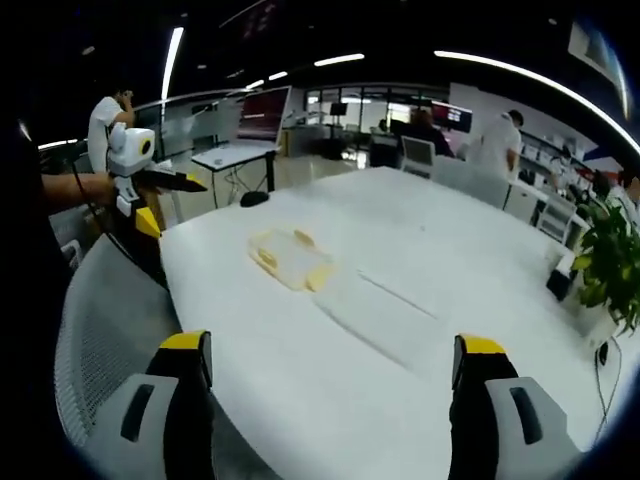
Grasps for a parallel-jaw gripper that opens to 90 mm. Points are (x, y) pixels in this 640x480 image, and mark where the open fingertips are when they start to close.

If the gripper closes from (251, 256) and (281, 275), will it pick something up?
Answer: Yes

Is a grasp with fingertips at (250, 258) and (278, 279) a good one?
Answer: No

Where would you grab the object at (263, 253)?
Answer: [[253, 254], [281, 274]]

